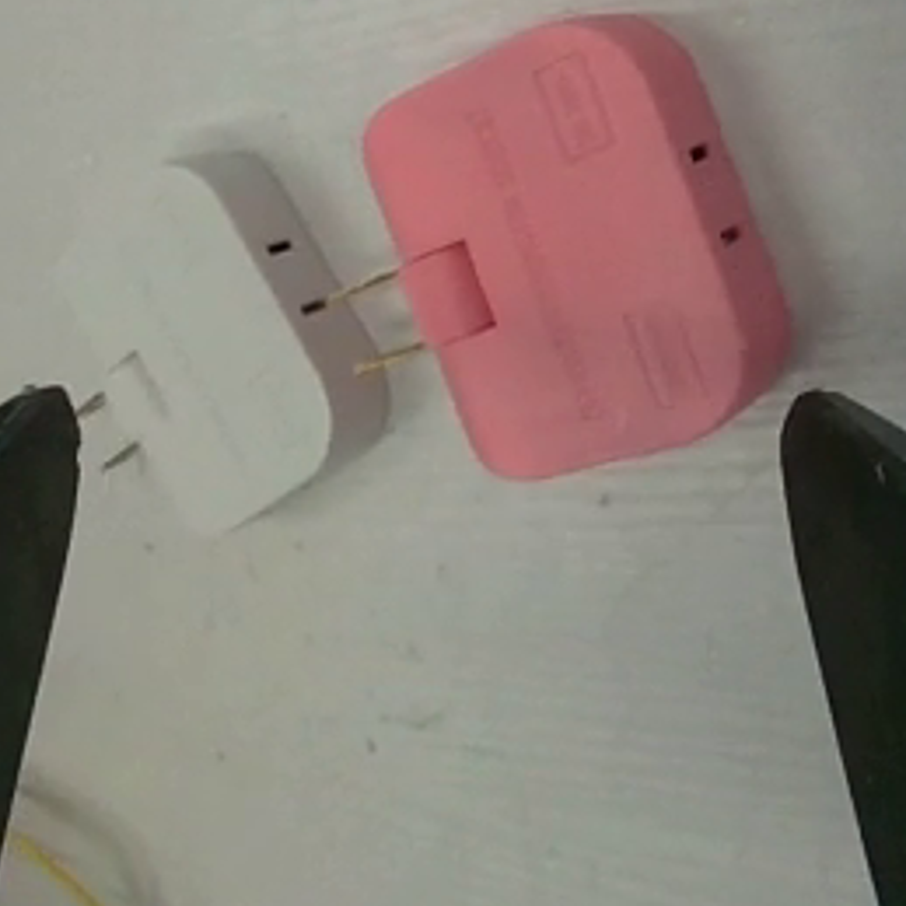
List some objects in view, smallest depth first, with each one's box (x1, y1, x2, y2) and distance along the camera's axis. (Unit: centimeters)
pink power adapter: [364, 14, 791, 479], 20.2 cm
white power adapter: [56, 154, 388, 535], 25.1 cm

